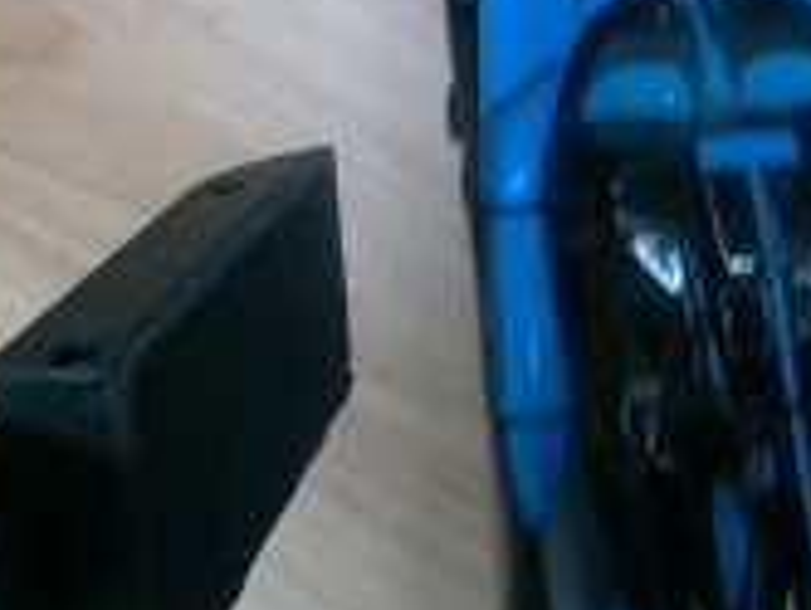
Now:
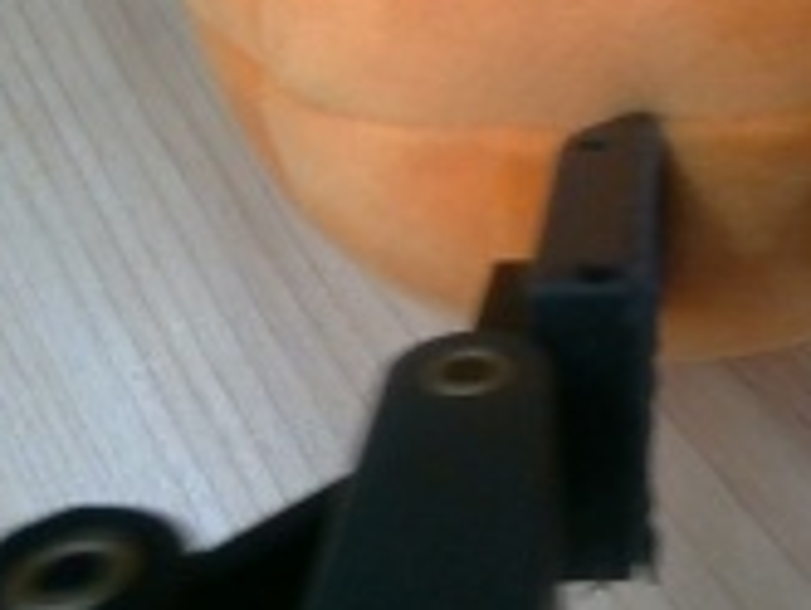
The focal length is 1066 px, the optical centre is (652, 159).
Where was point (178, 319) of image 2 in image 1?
out of view
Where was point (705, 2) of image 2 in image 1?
out of view
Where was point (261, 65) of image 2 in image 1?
out of view
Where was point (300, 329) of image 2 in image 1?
out of view
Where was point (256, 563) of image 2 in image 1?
on the gripper
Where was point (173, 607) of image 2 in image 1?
on the gripper
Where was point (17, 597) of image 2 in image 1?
on the gripper
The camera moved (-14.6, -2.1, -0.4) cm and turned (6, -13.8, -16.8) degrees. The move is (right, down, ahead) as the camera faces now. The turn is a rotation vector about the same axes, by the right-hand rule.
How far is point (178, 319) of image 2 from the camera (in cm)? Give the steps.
In image 1: out of view, so can't triangulate
Depth ≈ 17.1 cm
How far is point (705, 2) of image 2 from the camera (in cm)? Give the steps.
In image 1: out of view, so can't triangulate
Depth ≈ 8.8 cm
